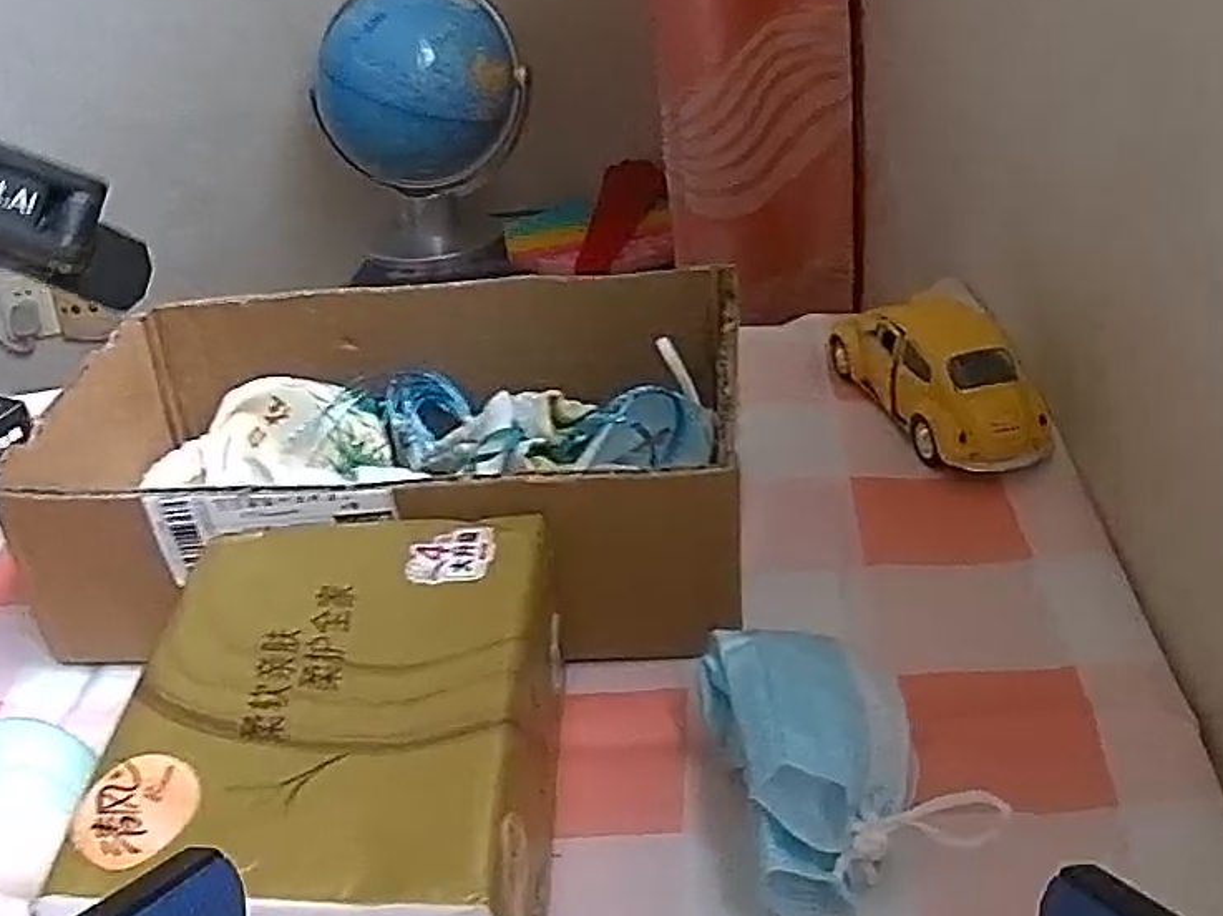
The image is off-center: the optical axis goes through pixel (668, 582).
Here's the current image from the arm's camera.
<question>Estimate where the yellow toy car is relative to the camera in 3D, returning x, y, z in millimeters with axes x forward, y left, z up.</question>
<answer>(427, -106, 71)</answer>
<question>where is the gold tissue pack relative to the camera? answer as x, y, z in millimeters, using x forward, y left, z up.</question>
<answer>(248, 59, -33)</answer>
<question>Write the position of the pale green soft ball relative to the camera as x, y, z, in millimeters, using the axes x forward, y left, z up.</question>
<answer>(275, 154, -52)</answer>
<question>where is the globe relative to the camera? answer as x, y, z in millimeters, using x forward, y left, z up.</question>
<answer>(1058, 212, 455)</answer>
